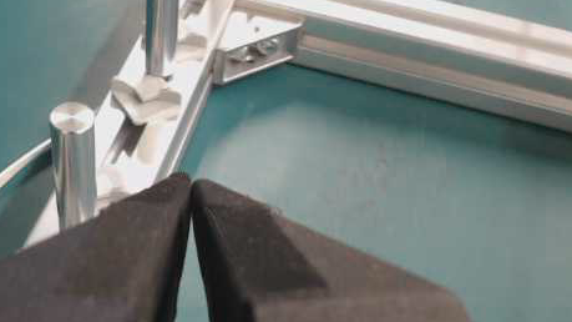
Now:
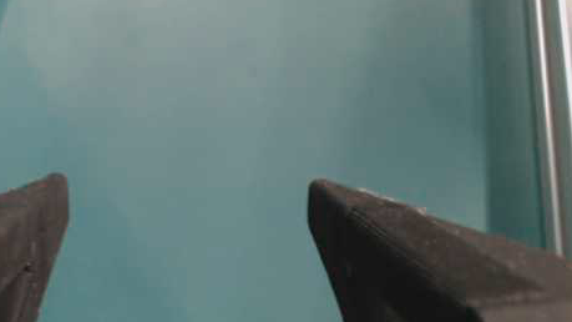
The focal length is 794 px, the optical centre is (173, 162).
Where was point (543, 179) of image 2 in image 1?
out of view
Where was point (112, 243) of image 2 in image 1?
out of view
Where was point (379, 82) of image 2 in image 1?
out of view
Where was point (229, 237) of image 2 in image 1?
out of view
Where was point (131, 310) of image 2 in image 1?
out of view
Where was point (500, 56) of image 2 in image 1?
out of view
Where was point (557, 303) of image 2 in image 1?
on the gripper
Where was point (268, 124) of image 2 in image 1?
out of view
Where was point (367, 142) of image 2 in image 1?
out of view
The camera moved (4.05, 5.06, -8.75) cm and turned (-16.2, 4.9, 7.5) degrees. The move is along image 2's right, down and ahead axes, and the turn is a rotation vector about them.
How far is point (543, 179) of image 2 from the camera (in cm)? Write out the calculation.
Match in image 1: out of view, so can't triangulate
Depth by eye ≈ 32.0 cm
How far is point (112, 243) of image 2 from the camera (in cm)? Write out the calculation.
Match in image 1: out of view, so can't triangulate
Depth by eye ≈ 30.1 cm
